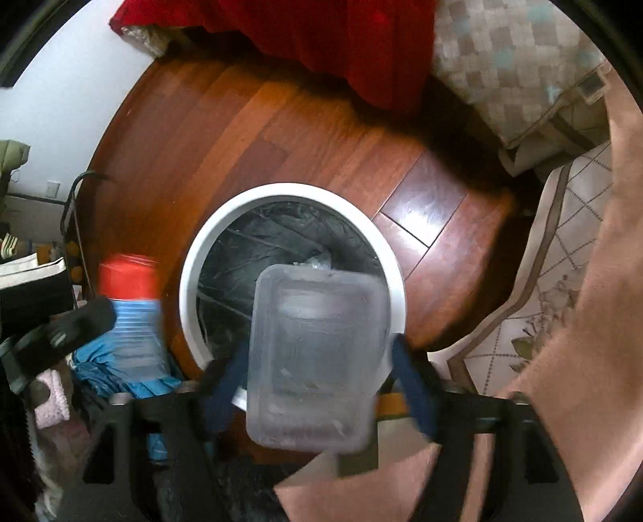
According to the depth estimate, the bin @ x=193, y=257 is 10.1 inches from the camera.
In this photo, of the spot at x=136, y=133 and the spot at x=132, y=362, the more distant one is the spot at x=136, y=133.
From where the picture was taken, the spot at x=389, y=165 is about 17.9 inches away.
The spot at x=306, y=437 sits 4.7 inches from the camera.
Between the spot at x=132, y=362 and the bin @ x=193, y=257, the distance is 17.2 inches.
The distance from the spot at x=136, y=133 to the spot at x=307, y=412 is 47.4 inches.
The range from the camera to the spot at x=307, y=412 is 4.8 inches.
